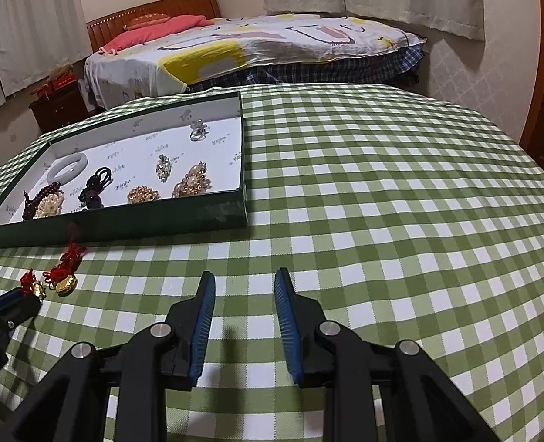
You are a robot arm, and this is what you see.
Query: If I'm looking through this camera, how far away is the green tray at (x=121, y=227), in millimeters?
Result: 184
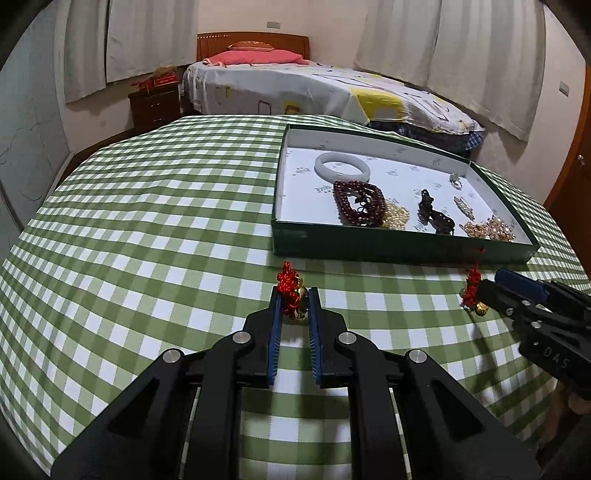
Query: If I'm looking through this camera, how far away is the tray at (x=369, y=251), in millimeters?
Result: 164
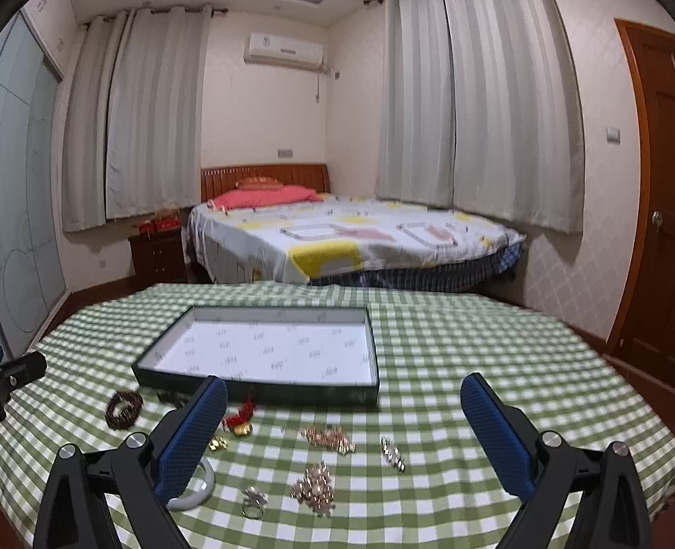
Query: If I'm looking through this camera, how far away is the nightstand at (x=157, y=253), in millimeters?
Result: 1998
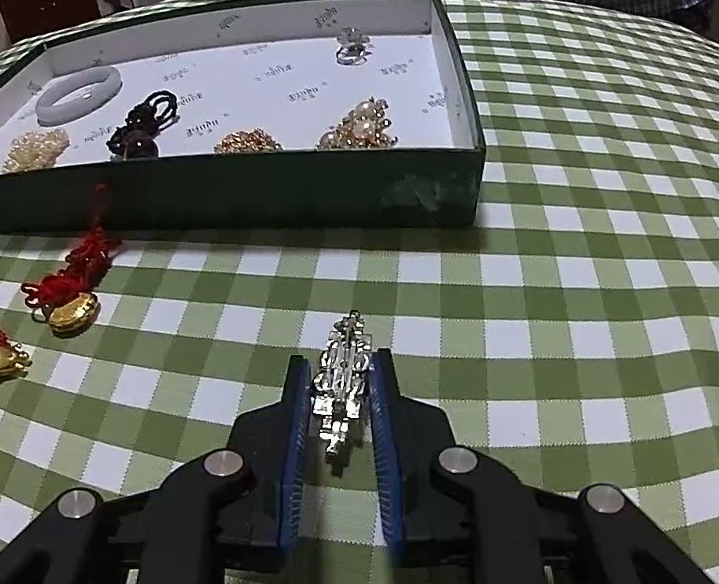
Query: If I'm looking through this camera, how far away is the long charm at (x=72, y=286), in millimeters?
Result: 161
